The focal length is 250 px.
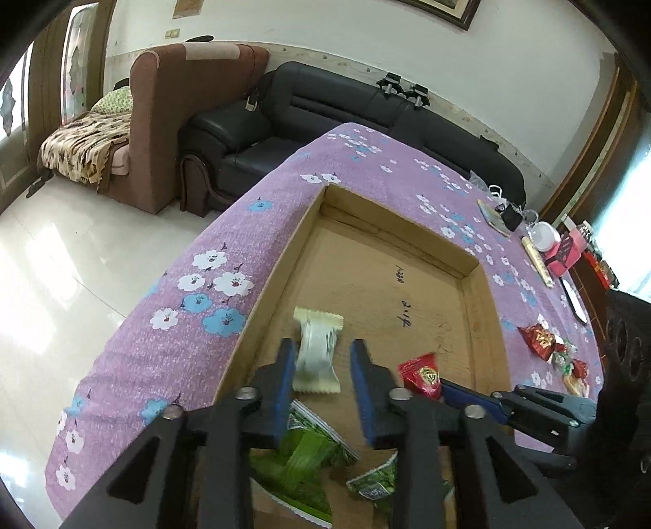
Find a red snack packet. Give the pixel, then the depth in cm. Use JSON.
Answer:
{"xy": [423, 374], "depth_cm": 15.2}

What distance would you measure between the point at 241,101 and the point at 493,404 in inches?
65.03

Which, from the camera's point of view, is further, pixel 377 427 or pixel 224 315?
pixel 224 315

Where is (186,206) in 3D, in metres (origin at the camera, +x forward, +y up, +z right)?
(1.224, 0.421, -0.764)

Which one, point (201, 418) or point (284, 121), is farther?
point (284, 121)

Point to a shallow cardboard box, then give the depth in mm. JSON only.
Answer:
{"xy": [407, 260], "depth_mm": 261}

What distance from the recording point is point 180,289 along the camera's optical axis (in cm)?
15.8

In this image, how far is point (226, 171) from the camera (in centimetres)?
101.9

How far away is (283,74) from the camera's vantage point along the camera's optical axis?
3.664 feet

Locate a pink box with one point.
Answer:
[565,252]

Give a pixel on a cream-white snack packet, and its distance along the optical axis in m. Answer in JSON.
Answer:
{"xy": [317, 352], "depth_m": 0.145}

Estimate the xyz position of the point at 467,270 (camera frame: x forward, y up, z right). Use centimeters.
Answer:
(26.8, 1.2, 17.8)

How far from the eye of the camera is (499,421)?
10.2 cm

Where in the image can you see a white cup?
[545,236]

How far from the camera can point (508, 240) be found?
462 mm

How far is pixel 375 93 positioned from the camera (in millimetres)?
1127

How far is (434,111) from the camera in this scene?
4.079 ft

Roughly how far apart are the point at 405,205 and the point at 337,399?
11.88 inches

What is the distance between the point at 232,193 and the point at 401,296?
1.098 meters

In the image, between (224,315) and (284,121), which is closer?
(224,315)

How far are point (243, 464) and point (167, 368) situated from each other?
0.326 feet

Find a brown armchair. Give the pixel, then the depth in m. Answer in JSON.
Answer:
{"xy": [171, 121], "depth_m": 0.825}

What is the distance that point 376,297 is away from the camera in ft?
0.701
